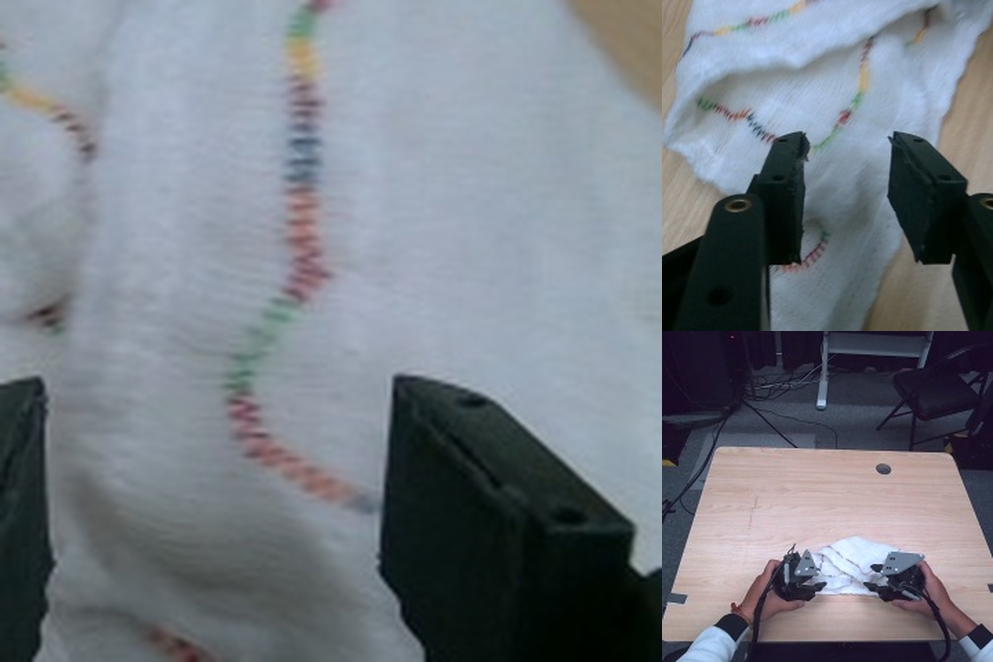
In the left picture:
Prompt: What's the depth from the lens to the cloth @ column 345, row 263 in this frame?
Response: About 5.5 inches

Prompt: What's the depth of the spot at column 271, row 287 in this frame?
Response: About 5.3 inches

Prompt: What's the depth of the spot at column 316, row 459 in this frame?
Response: About 4.8 inches

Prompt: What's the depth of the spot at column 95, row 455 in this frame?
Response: About 4.7 inches

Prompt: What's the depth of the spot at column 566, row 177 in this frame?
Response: About 7.0 inches

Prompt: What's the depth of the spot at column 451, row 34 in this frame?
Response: About 6.7 inches

